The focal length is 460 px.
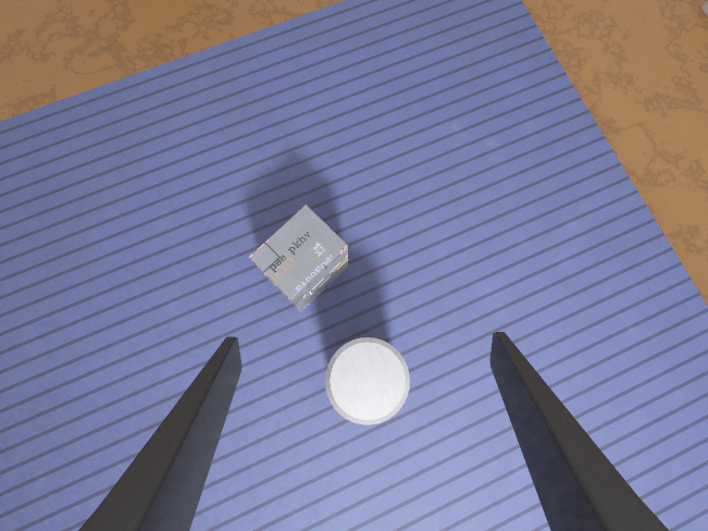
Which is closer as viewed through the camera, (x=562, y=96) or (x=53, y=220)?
(x=53, y=220)

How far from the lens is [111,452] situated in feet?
1.502

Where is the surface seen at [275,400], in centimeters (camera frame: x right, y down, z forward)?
(-7.9, 13.7, 47.0)

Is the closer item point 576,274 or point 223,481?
point 223,481

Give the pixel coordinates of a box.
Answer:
[302,257]

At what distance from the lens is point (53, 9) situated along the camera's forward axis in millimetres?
1653

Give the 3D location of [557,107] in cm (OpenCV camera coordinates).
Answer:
(24.4, -19.0, 54.7)

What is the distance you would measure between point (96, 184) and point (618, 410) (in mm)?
609

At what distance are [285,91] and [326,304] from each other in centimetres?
25.8

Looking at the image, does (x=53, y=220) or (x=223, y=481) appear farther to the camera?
(x=53, y=220)

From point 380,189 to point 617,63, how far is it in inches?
62.01

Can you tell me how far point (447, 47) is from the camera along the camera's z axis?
22.17 inches

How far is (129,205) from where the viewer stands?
514 millimetres

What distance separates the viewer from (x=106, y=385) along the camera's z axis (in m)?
0.471

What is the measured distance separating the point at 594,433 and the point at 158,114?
1.929ft

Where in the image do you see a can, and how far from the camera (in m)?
(367, 381), 0.356 m

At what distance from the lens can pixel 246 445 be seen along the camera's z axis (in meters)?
0.460

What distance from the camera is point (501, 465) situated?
1.503 feet

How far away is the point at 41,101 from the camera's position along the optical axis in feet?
5.158
